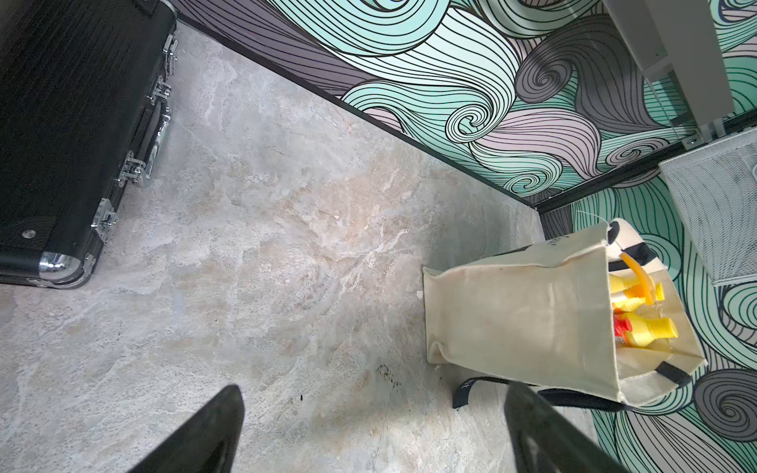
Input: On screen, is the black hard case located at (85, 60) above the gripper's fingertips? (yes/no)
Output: Yes
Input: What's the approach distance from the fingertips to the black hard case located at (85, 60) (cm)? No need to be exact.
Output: About 22 cm
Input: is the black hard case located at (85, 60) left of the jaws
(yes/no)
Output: Yes
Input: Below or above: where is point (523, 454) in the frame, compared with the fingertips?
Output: Below
